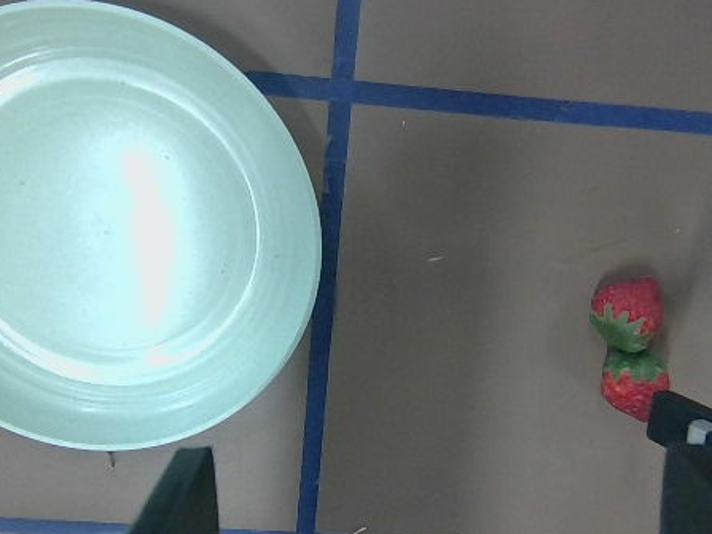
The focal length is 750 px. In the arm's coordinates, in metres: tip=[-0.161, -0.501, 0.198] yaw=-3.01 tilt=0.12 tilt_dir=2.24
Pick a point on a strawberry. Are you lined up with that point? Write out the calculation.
Strawberry: pixel (628, 311)
Going straight down, the gripper lands at: (391, 238)
Offset right in the image ~ 0.106 m
Offset up in the image ~ -0.032 m
Image right, in the arm's axes = (cos(yaw), sin(yaw)) = (cos(-3.01), sin(-3.01)) = (-0.991, -0.131)
Image up, in the arm's axes = (-sin(yaw), cos(yaw)) = (0.131, -0.991)
Move = offset right * image right + offset up * image up = 0.106 * (-0.991, -0.131) + (-0.032) * (0.131, -0.991) = (-0.109, 0.018) m
Target = tip + move = (-0.161, -0.501) + (-0.109, 0.018) = (-0.270, -0.483) m
Distance to move = sqrt((-0.109)**2 + 0.018**2) = 0.110 m
Lined up (within 0.02 m)? 0.110 >= 0.02, so no
